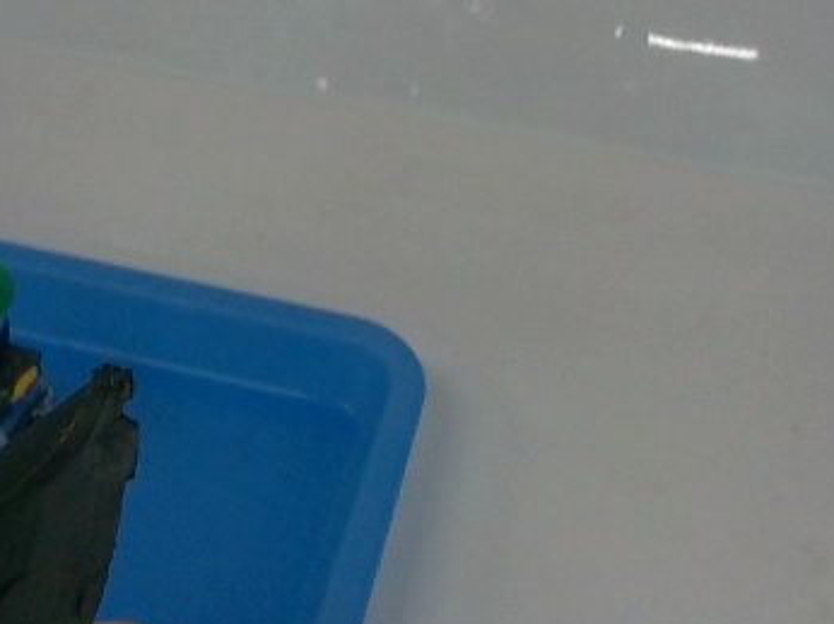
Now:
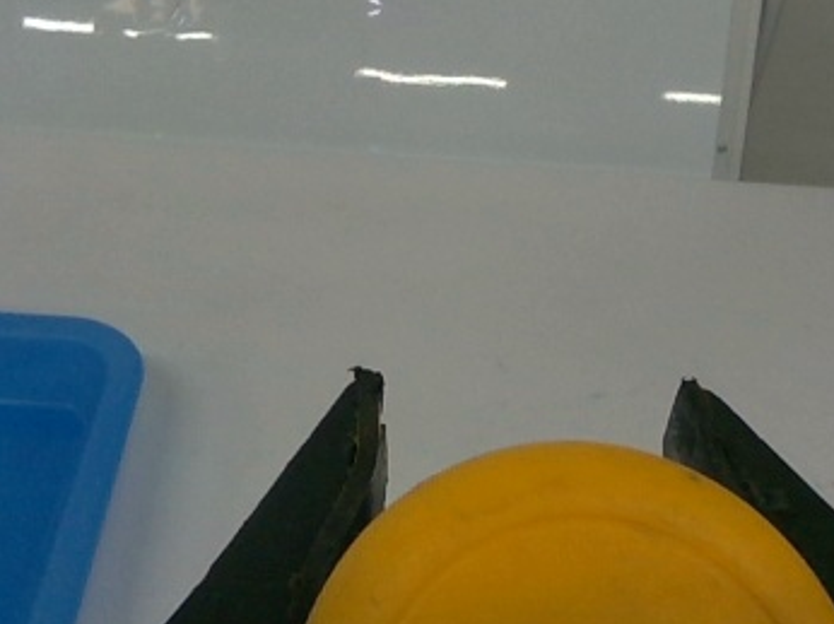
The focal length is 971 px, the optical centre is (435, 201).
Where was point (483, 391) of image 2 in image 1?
[778, 457]
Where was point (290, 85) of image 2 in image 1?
[574, 71]
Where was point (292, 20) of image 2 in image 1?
[587, 2]
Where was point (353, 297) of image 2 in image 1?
[633, 322]
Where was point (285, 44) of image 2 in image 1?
[575, 27]
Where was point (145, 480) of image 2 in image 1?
[414, 505]
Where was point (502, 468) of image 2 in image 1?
moved
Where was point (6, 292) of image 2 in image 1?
[279, 268]
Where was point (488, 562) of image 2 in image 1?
out of view
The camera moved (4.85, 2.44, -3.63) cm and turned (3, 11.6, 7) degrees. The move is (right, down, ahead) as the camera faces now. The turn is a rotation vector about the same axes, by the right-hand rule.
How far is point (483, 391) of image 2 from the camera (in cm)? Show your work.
In image 1: (778, 457)
Lens distortion: small
Without the rotation = (778, 457) rotated by (-3, -11.6, -7) degrees = (603, 467)
Shift in x = 603 - 483 = 120 px
Pixels from centre = 603 - 435 = 168 px
Depth = (focal length * move right - pixels from centre * move ahead) / shift = (971 * 4.85 - 168 * (-3.63)) / 120 = (4709.35 - (-609.84)) / 120 = 5319.19 / 120 = 44.3 cm
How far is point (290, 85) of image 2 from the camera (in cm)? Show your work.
In image 1: (574, 71)
Lens distortion: small
Without the rotation = (574, 71) rotated by (-3, -11.6, -7) degrees = (363, 119)
Shift in x = 363 - 290 = 73 px
Pixels from centre = 363 - 435 = -72 px
Depth = (focal length * move right - pixels from centre * move ahead) / shift = (971 * 4.85 - (-72) * (-3.63)) / 73 = (4709.35 - 261.36) / 73 = 4447.99 / 73 = 60.9 cm
